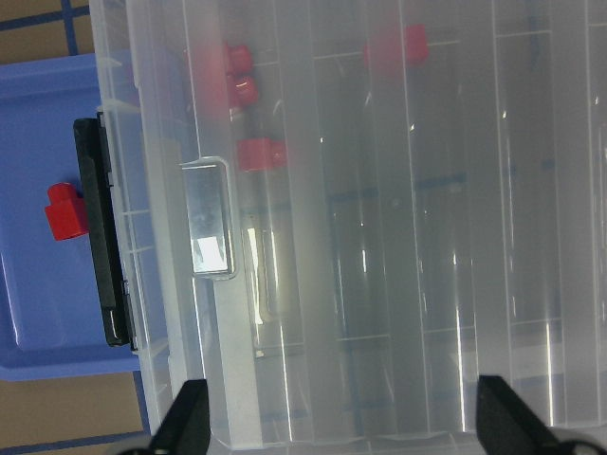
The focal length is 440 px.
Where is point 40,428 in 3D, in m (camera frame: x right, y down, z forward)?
(-0.319, 0.239, 0.520)

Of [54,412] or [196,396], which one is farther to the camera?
[54,412]

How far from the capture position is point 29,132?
466mm

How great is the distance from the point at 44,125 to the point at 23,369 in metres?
0.265

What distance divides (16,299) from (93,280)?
9.2 cm

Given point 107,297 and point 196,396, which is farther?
point 107,297

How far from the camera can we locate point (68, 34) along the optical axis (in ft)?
1.474

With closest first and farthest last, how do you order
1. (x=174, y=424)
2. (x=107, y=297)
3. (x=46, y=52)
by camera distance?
(x=174, y=424) < (x=107, y=297) < (x=46, y=52)

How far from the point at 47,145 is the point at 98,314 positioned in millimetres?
191

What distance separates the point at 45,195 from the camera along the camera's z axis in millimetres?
477

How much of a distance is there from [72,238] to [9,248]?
75mm

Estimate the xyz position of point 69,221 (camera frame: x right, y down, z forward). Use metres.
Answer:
(-0.248, -0.005, 0.455)

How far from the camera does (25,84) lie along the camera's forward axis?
0.454 m

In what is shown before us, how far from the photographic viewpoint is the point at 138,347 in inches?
12.37

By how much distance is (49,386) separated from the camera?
50.9 centimetres

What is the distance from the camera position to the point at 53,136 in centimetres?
46.6

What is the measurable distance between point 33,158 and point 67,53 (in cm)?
11.6

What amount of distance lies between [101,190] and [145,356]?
12.6 cm

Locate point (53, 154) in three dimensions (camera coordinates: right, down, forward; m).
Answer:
(-0.273, -0.076, 0.469)

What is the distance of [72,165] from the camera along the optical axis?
1.545 ft

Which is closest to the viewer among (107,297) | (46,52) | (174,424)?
(174,424)

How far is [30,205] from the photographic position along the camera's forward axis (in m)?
0.479

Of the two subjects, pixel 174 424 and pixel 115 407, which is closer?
pixel 174 424
